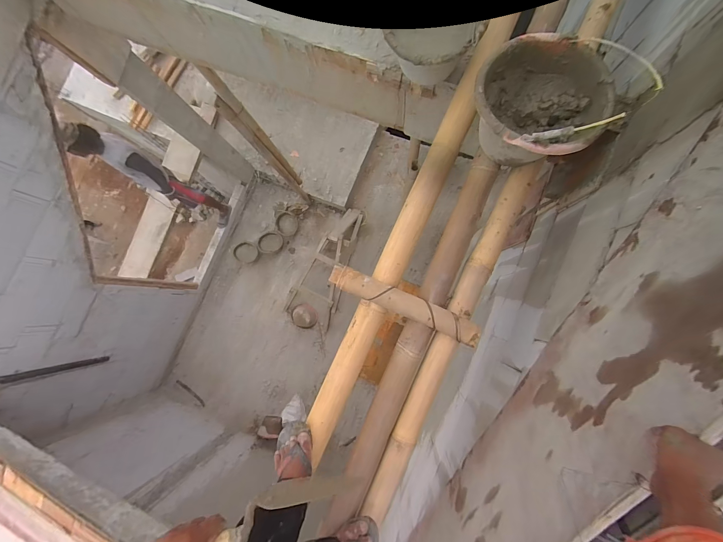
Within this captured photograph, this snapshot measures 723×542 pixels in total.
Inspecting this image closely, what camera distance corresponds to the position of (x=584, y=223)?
0.91 meters

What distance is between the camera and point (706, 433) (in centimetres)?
39.6

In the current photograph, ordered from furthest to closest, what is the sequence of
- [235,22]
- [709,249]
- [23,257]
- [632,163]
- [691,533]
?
[23,257] > [235,22] > [632,163] > [709,249] > [691,533]

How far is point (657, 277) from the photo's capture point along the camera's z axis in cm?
55.6

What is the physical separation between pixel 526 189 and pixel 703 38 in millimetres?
467

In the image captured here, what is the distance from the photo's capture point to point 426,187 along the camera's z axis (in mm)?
877

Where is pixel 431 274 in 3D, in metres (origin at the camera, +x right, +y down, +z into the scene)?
(0.194, 0.009, 0.864)

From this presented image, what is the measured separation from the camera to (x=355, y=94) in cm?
122.9

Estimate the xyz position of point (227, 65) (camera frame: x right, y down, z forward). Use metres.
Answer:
(-0.590, -0.902, 1.371)

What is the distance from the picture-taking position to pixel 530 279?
3.760ft

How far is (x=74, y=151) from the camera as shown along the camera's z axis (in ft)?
6.82

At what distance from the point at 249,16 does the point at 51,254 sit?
1.82 meters

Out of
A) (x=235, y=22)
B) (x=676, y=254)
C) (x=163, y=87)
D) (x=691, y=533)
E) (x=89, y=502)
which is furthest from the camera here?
(x=163, y=87)

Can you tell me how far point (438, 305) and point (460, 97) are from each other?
1.886 feet

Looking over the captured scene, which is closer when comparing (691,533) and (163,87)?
(691,533)

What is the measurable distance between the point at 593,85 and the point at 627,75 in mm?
517

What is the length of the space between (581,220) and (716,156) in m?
0.42

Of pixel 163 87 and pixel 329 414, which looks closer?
pixel 329 414

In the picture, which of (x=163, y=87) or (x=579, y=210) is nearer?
(x=579, y=210)

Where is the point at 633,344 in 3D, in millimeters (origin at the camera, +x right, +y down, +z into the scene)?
(487, 131, 559)

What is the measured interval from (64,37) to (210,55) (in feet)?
2.75

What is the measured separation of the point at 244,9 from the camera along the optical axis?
1.07m

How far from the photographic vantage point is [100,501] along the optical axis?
58.50 inches
